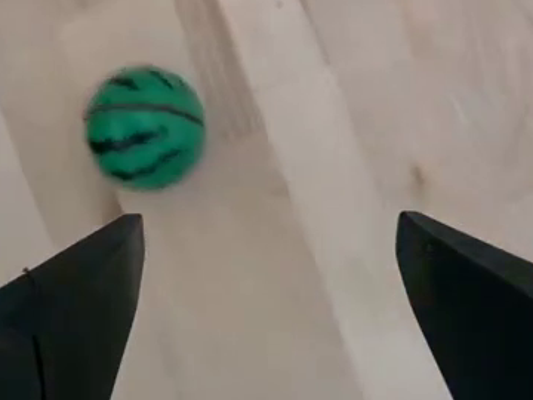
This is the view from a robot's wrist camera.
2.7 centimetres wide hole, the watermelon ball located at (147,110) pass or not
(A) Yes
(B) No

(B)

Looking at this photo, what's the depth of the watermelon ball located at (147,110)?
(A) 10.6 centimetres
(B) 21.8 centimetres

(B)

